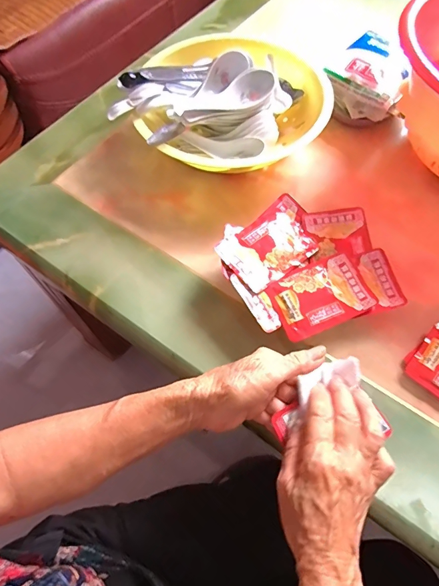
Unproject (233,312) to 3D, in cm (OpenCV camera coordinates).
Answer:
(1.6, 2.1, 43.2)

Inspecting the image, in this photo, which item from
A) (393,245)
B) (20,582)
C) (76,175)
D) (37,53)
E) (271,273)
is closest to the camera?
(20,582)

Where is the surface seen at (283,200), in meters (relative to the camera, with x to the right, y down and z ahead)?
(0.075, -0.108, 0.461)

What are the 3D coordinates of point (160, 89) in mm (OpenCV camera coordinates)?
(-74, -255, 497)

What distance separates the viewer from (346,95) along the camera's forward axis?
0.54 metres

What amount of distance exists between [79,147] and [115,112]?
0.326ft

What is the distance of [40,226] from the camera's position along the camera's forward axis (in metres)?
0.50

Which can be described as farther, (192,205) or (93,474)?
(192,205)

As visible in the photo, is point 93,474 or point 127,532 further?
point 127,532

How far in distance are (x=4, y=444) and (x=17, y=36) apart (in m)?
0.89

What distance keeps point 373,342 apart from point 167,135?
0.34 metres

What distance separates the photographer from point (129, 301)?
0.45 meters

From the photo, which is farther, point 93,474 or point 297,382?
point 297,382

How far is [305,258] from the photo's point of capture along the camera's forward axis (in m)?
0.43

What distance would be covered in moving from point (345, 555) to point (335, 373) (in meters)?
0.15

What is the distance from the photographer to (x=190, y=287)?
1.465 feet

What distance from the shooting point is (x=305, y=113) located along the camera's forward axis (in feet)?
1.79

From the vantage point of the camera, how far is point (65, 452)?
0.30 meters

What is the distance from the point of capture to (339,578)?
0.28 m

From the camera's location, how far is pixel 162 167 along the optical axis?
0.54 m

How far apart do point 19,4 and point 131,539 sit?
1.08 meters

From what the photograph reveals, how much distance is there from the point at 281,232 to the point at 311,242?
0.117 ft

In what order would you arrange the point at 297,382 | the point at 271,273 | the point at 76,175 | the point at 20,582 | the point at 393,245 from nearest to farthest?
the point at 20,582 < the point at 297,382 < the point at 271,273 < the point at 393,245 < the point at 76,175
